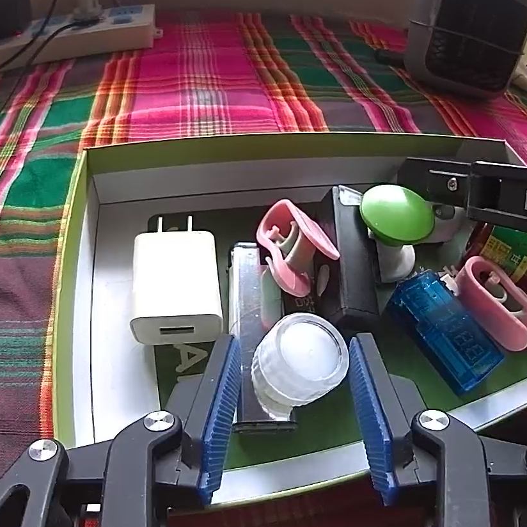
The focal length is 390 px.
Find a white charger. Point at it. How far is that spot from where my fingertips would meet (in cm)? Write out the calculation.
Where the fingertips would meet: at (290, 346), depth ≈ 13.1 cm
White charger: at (176, 287), depth ≈ 13.4 cm
Ahead = object depth - fingertip depth = 13.4 - 13.1 = 0.3 cm
Right of the fingertips ≈ -4.0 cm
Down from the fingertips ≈ -2.0 cm
Distance = √(ahead² + right² + down²) = √(0.3² + (-4.0)² + (-2.0)²) = 4.5 cm
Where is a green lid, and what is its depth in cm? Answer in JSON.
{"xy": [393, 212], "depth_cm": 16.3}
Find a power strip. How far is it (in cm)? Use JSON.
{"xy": [126, 27], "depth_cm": 29.4}
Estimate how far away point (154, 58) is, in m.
0.298
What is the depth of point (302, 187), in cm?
20.2
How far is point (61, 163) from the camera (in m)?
0.196
